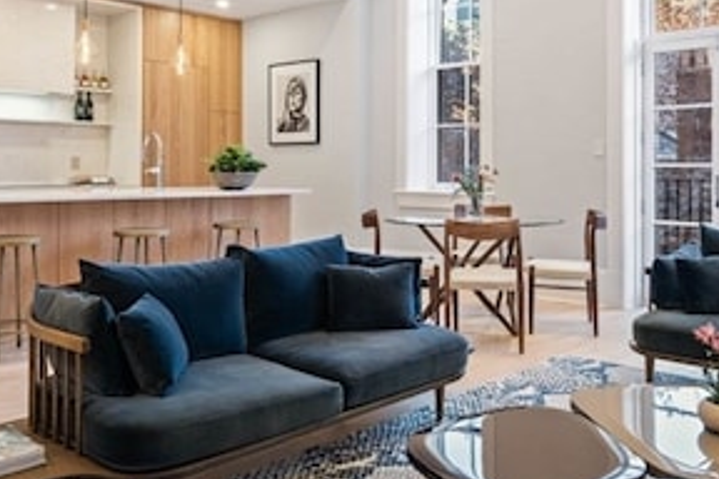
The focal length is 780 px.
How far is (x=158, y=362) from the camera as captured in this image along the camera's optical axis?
2766 mm

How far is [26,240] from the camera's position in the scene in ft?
16.8

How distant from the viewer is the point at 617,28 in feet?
20.2

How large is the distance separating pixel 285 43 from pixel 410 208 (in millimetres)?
2447

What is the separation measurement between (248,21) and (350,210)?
269 centimetres

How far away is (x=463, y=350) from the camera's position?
12.1 feet

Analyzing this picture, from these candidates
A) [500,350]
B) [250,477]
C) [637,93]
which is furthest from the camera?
[637,93]

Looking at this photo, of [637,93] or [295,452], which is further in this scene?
[637,93]

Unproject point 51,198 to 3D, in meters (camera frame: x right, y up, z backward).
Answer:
(-2.13, 0.30, -5.54)

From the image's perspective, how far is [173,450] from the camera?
2.56 meters

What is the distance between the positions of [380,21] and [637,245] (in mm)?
3497

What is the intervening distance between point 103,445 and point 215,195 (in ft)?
13.4

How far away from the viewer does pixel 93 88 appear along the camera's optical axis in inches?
330

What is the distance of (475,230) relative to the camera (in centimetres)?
513

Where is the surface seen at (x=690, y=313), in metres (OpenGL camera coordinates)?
(1.71, -0.37, -3.99)

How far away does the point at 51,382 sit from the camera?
9.37 ft

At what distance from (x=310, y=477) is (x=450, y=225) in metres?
2.48

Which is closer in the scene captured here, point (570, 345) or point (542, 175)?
point (570, 345)

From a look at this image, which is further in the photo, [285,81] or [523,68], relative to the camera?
[285,81]

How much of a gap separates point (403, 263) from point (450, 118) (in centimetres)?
413

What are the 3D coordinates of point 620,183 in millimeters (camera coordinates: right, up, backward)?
(2145, 468, -6270)

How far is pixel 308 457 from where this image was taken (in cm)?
329

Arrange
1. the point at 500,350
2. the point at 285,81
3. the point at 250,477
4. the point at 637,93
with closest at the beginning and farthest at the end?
the point at 250,477, the point at 500,350, the point at 637,93, the point at 285,81
